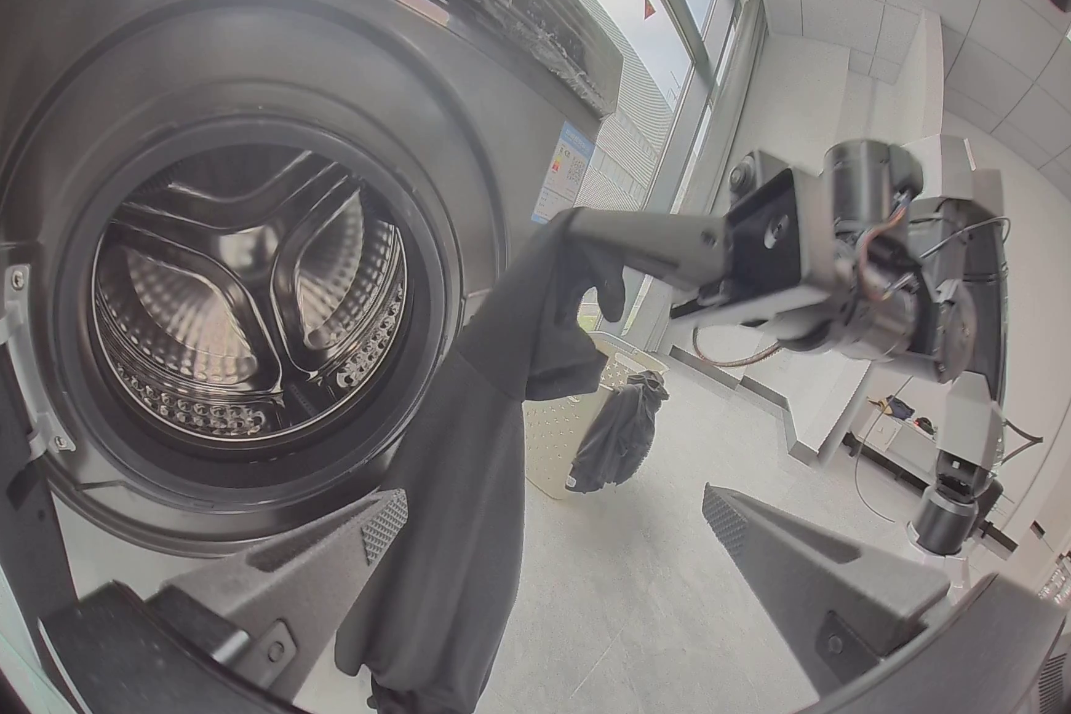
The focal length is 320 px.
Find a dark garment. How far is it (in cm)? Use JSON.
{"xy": [616, 445], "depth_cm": 65.8}
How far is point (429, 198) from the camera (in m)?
0.241
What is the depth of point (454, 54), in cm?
18.2
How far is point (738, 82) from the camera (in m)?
1.657
